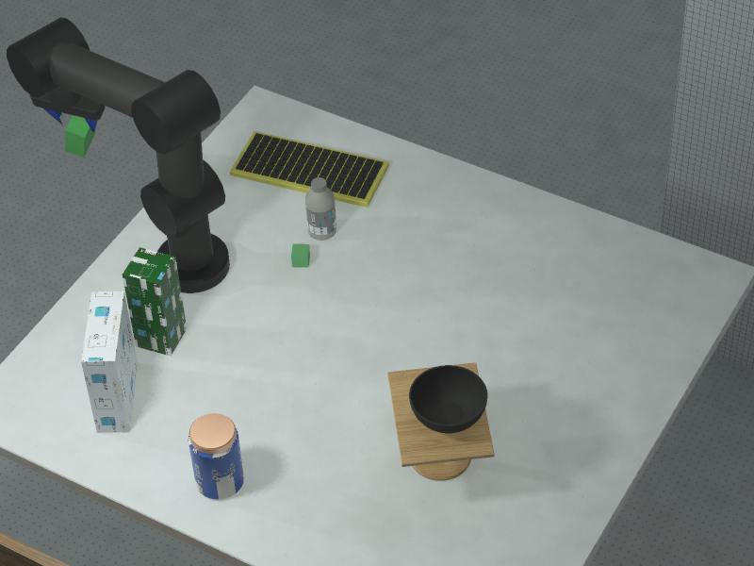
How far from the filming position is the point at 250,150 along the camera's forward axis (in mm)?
3907

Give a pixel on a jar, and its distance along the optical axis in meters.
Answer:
(216, 456), 3.228 meters

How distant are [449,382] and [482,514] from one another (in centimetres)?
23.6

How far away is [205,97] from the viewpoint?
3.36 meters

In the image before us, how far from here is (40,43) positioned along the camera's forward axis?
3.50 m

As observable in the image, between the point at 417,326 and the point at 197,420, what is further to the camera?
the point at 417,326

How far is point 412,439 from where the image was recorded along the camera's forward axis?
10.634 feet

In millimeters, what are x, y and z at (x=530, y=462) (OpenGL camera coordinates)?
(272, -319, -3355)

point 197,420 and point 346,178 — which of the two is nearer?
point 197,420

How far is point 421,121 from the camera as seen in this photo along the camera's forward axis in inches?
203.12

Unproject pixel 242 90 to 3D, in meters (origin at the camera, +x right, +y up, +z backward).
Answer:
(-0.374, 0.537, -5.270)

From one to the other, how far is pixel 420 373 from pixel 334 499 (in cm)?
26.9

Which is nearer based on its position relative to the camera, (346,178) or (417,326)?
(417,326)

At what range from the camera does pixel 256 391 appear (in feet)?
11.44

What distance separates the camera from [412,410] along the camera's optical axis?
328.4 cm

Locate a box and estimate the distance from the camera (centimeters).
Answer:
(109, 361), 328.6 centimeters

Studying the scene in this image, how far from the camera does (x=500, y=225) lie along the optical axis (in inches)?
148.01

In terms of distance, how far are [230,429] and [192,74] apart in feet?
2.10

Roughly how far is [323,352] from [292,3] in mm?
2198
